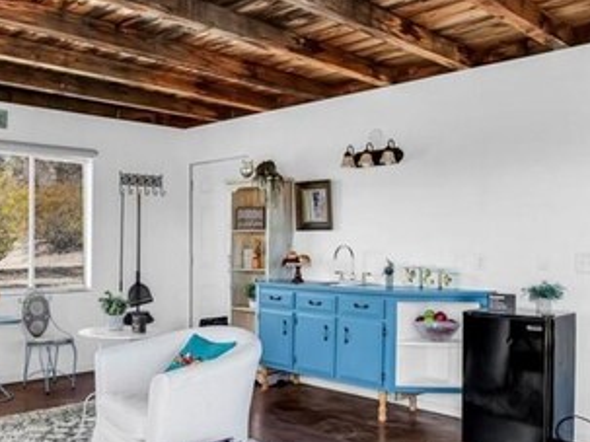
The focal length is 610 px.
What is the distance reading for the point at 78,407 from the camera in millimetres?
4553

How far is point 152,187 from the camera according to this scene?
21.5 feet

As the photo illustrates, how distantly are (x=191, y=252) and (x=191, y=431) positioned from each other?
397cm

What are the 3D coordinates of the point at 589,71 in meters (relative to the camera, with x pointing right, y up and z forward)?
(1.86, 0.97, 4.55)

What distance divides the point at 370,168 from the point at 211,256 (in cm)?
205

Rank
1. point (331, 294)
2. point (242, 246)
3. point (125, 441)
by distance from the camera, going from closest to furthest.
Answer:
point (125, 441) < point (331, 294) < point (242, 246)

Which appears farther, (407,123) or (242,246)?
(242,246)

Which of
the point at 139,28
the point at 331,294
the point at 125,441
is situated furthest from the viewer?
the point at 331,294

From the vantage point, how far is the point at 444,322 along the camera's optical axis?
4.76 meters

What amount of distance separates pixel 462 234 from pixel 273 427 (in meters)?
2.06

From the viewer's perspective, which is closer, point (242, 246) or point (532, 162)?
point (532, 162)

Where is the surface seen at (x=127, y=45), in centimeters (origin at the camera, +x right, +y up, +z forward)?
(-114, 119, 407)

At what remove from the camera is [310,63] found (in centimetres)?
461

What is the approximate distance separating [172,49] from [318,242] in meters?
2.33

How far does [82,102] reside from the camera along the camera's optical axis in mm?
5795

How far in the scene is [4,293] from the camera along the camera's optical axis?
5280 mm

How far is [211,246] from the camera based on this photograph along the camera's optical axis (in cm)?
662

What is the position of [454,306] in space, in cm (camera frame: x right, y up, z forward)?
(114, -64, 486)

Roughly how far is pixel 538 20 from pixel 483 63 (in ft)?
2.84

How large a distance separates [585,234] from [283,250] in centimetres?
242

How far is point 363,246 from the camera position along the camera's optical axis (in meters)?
5.58

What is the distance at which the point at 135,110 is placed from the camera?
6.33 metres
